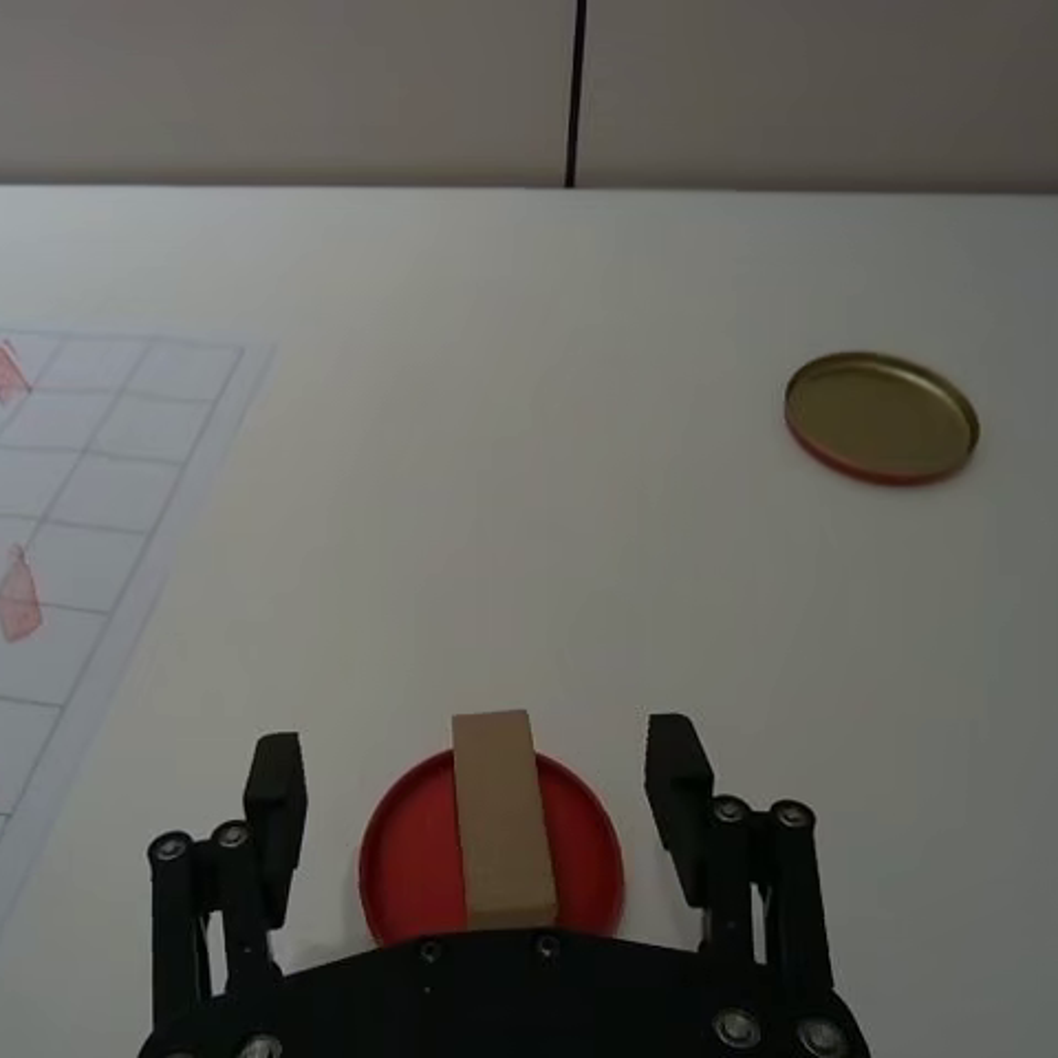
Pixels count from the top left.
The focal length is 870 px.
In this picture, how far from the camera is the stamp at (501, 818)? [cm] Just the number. 19.1
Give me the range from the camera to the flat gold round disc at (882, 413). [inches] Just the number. 12.5
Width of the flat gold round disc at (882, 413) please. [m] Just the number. 0.068
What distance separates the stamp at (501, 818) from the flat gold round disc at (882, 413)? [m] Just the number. 0.222
